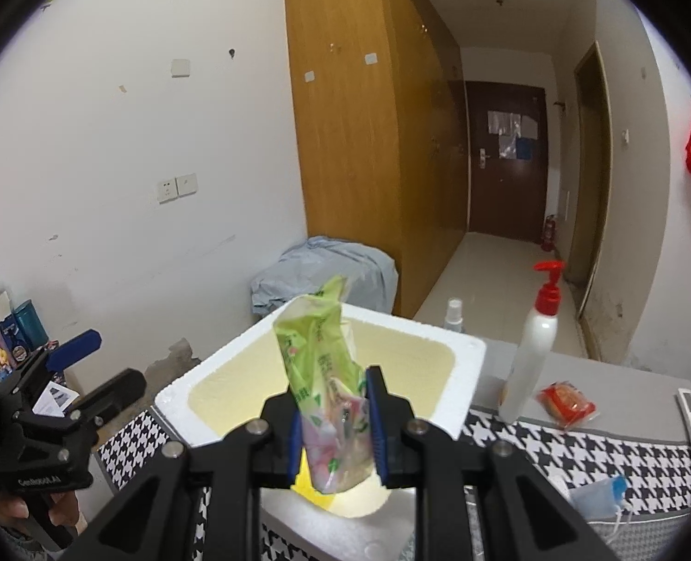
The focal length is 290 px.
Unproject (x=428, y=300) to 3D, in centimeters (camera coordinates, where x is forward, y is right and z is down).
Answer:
(202.0, 60.8, 14.1)

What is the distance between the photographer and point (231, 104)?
1.030 meters

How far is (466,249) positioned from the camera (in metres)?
2.929

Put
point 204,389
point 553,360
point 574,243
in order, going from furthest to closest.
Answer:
1. point 574,243
2. point 553,360
3. point 204,389

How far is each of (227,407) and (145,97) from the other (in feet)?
3.729

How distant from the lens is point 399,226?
53.55 inches

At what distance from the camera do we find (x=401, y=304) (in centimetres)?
155.4

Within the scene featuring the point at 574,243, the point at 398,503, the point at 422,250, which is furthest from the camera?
the point at 574,243

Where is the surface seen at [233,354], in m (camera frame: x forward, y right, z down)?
(0.196, -0.084, 0.055)

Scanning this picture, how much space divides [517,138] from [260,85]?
3057mm

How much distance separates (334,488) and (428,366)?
0.458 ft

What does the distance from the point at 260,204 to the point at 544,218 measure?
10.990 feet

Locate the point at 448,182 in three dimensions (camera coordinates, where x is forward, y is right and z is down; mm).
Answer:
(2193, 872, -834)

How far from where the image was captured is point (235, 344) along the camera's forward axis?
208 millimetres

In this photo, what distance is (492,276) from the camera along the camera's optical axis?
7.553 feet

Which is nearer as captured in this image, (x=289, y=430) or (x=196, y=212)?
(x=289, y=430)

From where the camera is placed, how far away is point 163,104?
765mm

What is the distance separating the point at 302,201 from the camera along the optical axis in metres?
1.591

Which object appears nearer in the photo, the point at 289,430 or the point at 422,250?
the point at 289,430

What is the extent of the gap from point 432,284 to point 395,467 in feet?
7.091

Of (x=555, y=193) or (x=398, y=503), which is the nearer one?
(x=398, y=503)

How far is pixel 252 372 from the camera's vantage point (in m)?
0.211

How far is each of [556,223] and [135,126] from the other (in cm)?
384.6
